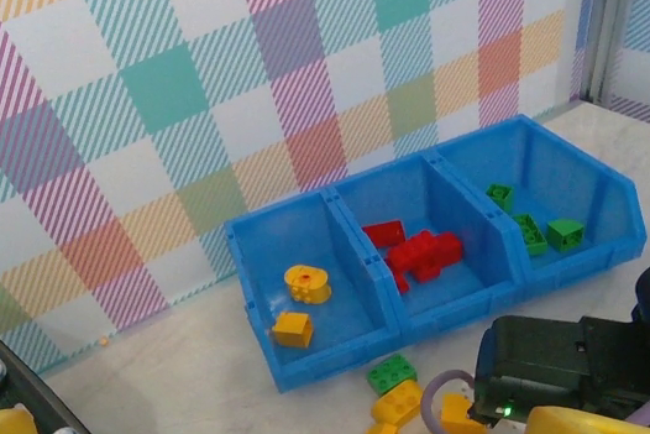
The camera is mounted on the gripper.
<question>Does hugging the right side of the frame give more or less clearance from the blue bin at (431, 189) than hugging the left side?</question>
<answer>Less</answer>
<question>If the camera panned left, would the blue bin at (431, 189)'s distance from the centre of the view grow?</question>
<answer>Yes</answer>
